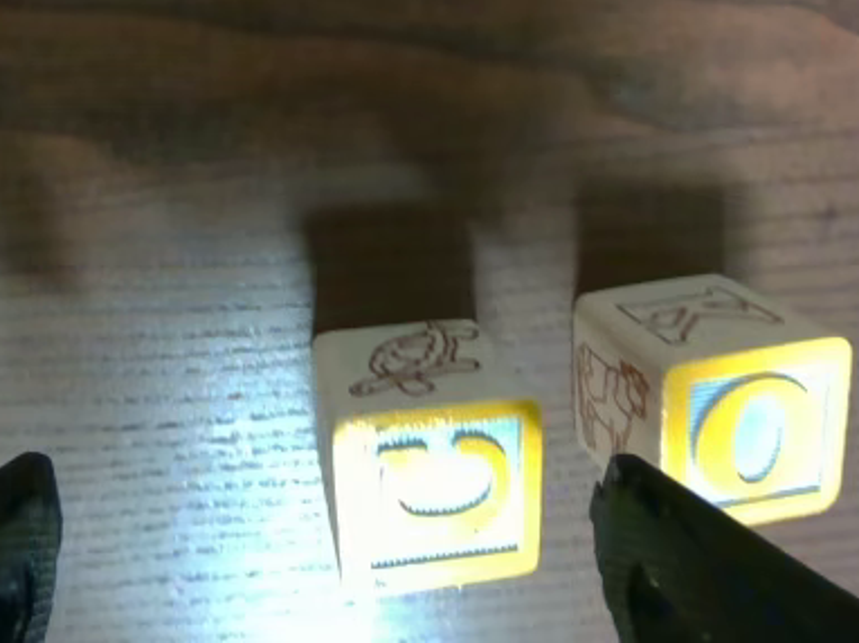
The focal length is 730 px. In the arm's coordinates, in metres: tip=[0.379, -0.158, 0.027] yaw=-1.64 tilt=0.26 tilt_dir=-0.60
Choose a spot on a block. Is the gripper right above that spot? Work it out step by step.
Block: at (709, 372)
Spot straight below the gripper: (294, 407)
Error right in the picture ≈ 0.057 m
Error up in the picture ≈ 0.013 m
Picture right, in the arm's axes = (cos(yaw), sin(yaw)) = (cos(-1.64), sin(-1.64)) = (-0.069, -0.998)
Picture up, in the arm's axes = (-sin(yaw), cos(yaw)) = (0.998, -0.069)
Move = error right * picture right + error up * picture up = 0.057 * (-0.069, -0.998) + 0.013 * (0.998, -0.069) = (0.009, -0.058) m
Goal = tip + move = (0.379, -0.158) + (0.009, -0.058) = (0.388, -0.216) m
Distance to move = sqrt(0.009^2 + (-0.058)^2) = 0.059 m
Lined up (within 0.02 m)? 0.059 >= 0.02, so no
